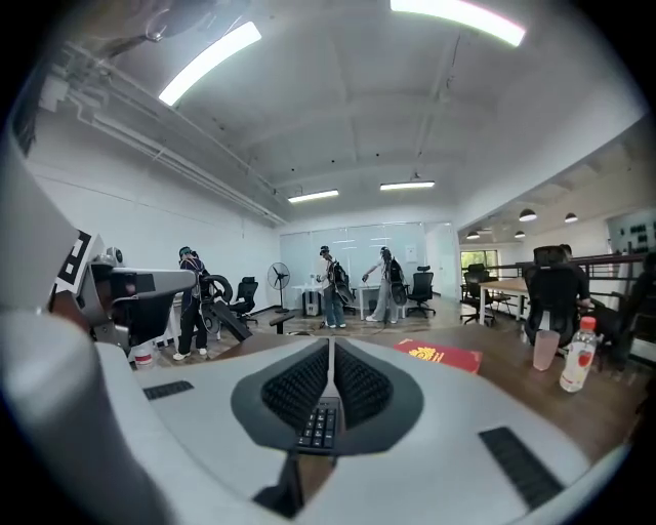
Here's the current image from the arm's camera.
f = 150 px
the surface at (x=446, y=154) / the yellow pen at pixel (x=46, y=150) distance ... yellow pen not found
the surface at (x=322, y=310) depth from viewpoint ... 392 centimeters
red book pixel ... (x=440, y=355)
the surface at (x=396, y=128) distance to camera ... 227 centimeters
